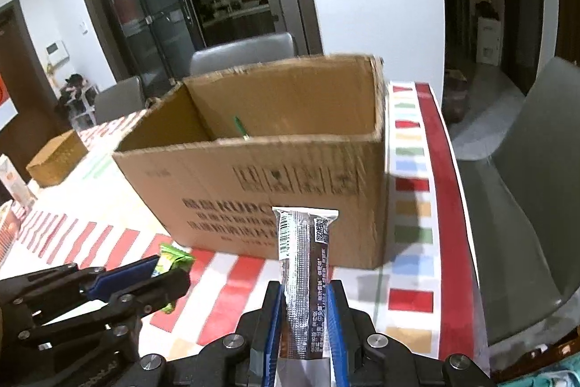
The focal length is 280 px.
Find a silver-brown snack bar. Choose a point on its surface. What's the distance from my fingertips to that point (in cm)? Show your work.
Where the fingertips would meet: at (306, 290), depth: about 12.9 cm
Silver-brown snack bar: at (306, 278), depth: about 11.4 cm
Forward = object depth - fingertip depth = 11.4 - 12.9 = -1.5 cm
Right of the fingertips: about 0.0 cm
Down from the fingertips: about -1.0 cm
Total distance = sqrt(forward^2 + right^2 + down^2) = sqrt((-1.5)^2 + 0.0^2 + (-1.0)^2) = 1.8 cm
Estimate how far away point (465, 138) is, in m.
1.501
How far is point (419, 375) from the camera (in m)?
0.065
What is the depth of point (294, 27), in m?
1.250
